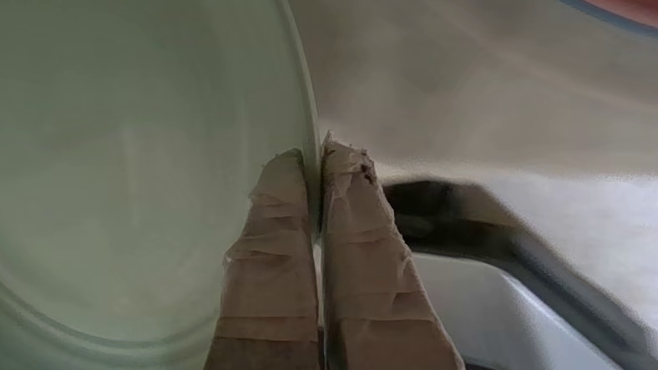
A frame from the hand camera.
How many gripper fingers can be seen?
Two fingers
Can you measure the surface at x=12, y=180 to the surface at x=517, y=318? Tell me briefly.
Estimated: 35.7 cm.
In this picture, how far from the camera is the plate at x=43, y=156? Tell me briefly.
Approximately 19.3 cm.
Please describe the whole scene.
Two gripper fingers wrapped in tan tape are closed on the rim of a large pale green plate, which fills the left side of the view. To the right is a pale surface, with a dark-edged object that has a white area lower down. Part of a reddish-pink object with a blue edge shows in the top right corner, and the picture is somewhat blurry.
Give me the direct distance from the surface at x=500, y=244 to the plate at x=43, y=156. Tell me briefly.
Roughly 34.7 cm.
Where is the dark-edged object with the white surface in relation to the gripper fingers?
It is next to the gripper fingers, on their right side.
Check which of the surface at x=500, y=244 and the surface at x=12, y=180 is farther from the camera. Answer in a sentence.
The surface at x=500, y=244 lies farther out.
